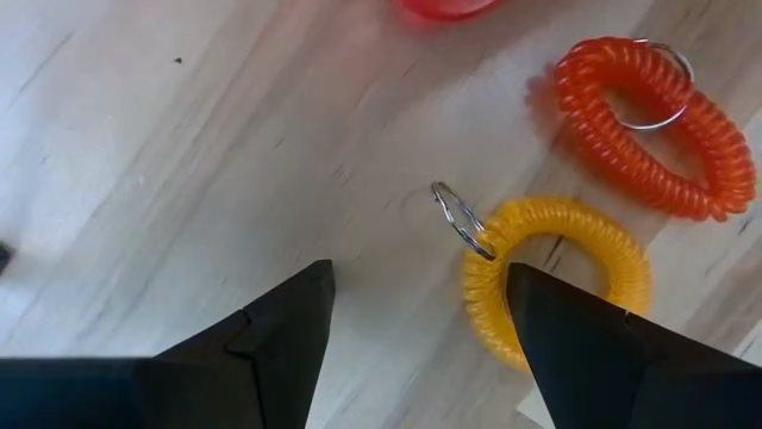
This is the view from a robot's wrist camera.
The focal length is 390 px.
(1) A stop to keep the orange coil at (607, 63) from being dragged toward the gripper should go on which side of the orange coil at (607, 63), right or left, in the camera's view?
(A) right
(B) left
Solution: B
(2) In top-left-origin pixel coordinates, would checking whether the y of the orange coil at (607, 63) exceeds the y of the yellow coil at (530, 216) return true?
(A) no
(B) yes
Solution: A
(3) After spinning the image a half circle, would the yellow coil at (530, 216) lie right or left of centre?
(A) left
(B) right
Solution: A
